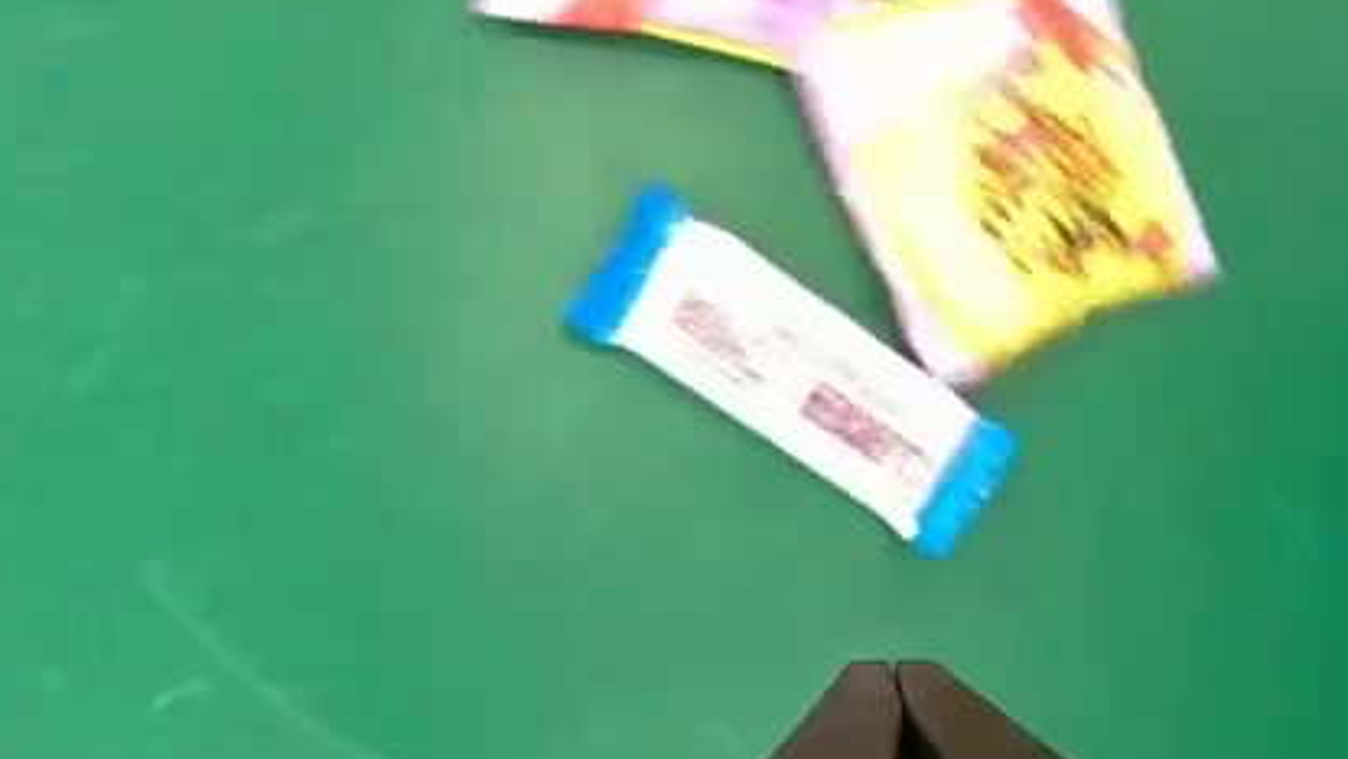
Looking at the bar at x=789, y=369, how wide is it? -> approx. 31 mm
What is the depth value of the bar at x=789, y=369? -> approx. 217 mm
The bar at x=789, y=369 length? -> approx. 95 mm
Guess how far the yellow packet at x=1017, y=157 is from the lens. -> approx. 232 mm
